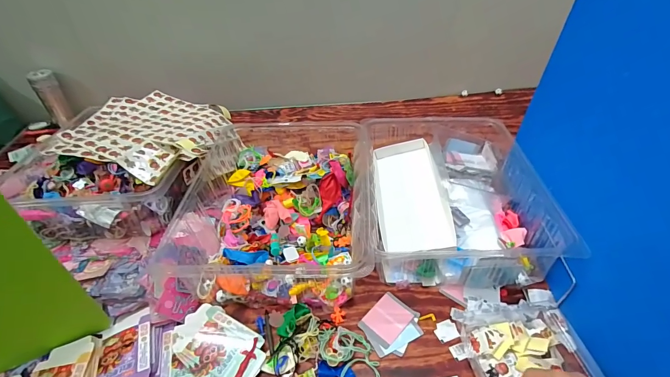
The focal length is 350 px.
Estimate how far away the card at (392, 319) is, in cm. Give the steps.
Edges: (396, 298), (365, 332)
Actual size ≈ 8.2 cm
Size in the image = sqrt((396 - 365)^2 + (332 - 298)^2) = 46 px
Distance from the camera = focal length * actual size / size in the image = 350 * 8.2 / 46 = 62.4 cm
